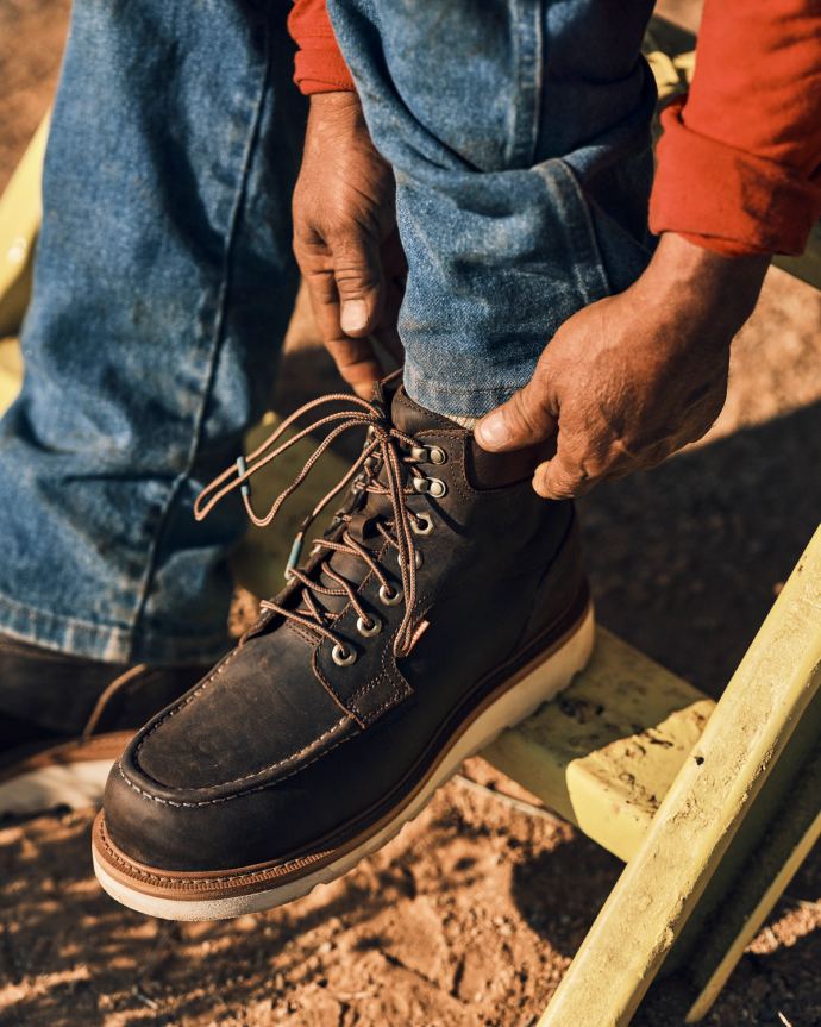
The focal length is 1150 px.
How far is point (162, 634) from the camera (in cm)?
68.6
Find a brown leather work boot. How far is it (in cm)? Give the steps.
Pixel: (355, 675)
Edge pixels: (145, 908), (531, 456)
Span in the image = sqrt((531 - 145)^2 + (908 - 456)^2) = 594 px
Actual span ≈ 29.4 cm
Distance from the camera = focal length * actual span / span in the image = 1150 * 29.4 / 594 = 56.9 cm
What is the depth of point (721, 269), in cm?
45.7
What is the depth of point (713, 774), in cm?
52.9
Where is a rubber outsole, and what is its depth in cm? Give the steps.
Pixel: (382, 831)
Edge pixels: (146, 913), (589, 656)
Span in the image = sqrt((589 - 146)^2 + (913 - 656)^2) = 512 px
Actual span ≈ 26.5 cm
Distance from the camera = focal length * actual span / span in the image = 1150 * 26.5 / 512 = 59.5 cm
